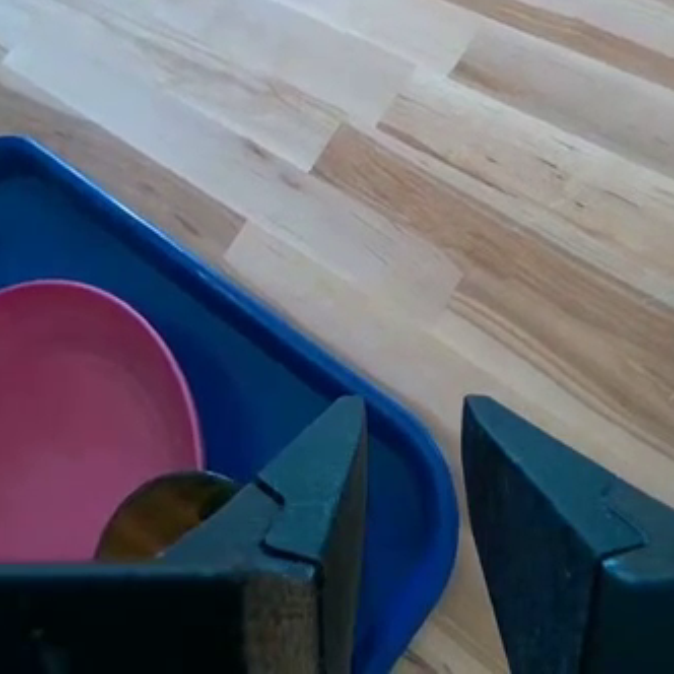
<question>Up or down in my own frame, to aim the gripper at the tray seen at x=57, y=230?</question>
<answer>down</answer>
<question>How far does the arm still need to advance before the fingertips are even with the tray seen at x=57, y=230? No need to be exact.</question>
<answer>362 millimeters</answer>
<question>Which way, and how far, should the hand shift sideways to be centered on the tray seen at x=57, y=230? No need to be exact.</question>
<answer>left by 224 millimeters</answer>
